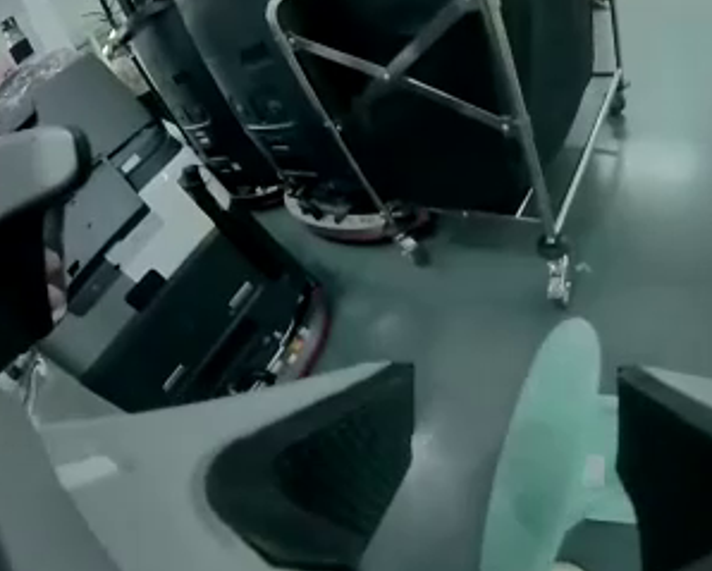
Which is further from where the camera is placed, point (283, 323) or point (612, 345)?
point (283, 323)

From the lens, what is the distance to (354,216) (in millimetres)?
1256

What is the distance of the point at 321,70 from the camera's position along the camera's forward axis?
0.726 meters

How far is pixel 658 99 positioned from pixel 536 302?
103.3 cm

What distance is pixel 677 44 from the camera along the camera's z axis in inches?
40.62

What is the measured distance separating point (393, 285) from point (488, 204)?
43.9 cm

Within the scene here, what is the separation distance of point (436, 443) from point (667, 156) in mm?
1089

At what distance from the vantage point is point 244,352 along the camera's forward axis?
3.252 ft

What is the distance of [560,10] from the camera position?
49.5cm

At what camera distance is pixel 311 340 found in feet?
3.590

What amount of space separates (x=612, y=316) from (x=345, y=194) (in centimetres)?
89.8

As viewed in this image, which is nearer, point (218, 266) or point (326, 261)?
point (218, 266)

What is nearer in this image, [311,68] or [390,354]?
[311,68]

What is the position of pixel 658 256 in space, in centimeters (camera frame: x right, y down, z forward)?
(73.0, -3.3, 68.9)

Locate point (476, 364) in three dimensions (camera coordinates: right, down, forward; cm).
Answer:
(27.2, 19.6, 84.9)

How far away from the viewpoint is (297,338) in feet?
3.574

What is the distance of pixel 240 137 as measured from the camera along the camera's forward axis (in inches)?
58.73

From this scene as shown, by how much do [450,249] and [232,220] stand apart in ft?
1.978

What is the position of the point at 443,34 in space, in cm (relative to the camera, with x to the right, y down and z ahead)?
(10.3, -36.5, 44.4)

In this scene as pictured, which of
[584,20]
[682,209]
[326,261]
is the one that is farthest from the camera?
[326,261]

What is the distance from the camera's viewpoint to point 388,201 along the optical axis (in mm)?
1008

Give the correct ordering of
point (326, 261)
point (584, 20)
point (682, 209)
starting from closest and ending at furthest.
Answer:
point (584, 20)
point (682, 209)
point (326, 261)

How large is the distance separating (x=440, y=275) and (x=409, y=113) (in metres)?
0.525
